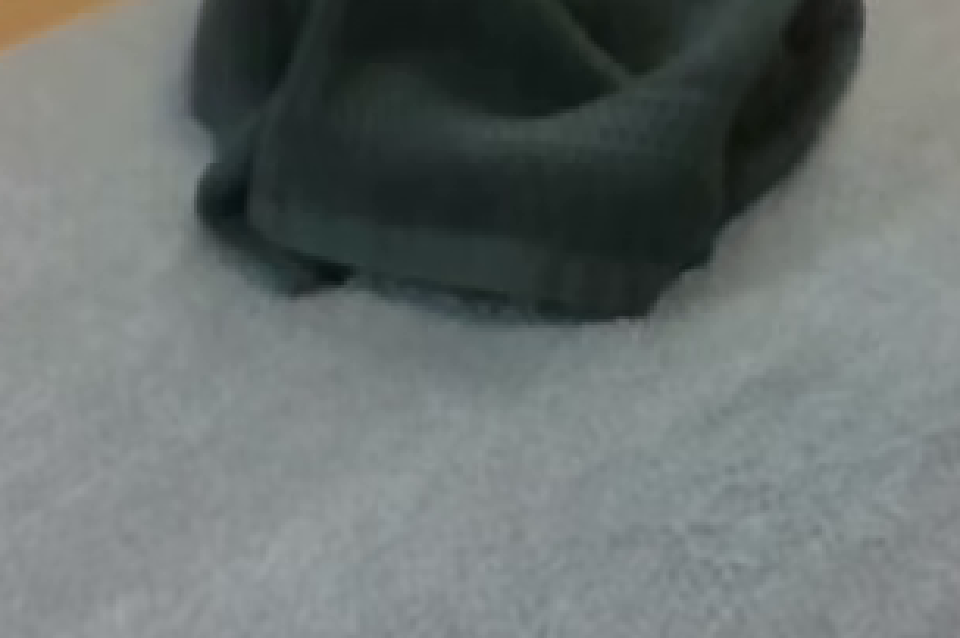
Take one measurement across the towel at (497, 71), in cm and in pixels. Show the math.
True size ≈ 20.3 cm
Opposite edges: (201, 12), (815, 136)
Size in the image = sqrt((815 - 201)^2 + (136 - 12)^2) = 626 px
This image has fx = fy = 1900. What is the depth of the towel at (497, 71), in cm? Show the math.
Depth = focal length * true size / size in the image = 1900 * 20.3 / 626 = 61.6 cm
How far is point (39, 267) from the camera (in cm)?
57.1
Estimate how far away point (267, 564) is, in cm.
50.0
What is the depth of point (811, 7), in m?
0.641
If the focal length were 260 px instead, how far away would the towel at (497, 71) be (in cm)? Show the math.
Depth = focal length * true size / size in the image = 260 * 20.3 / 626 = 8.4 cm
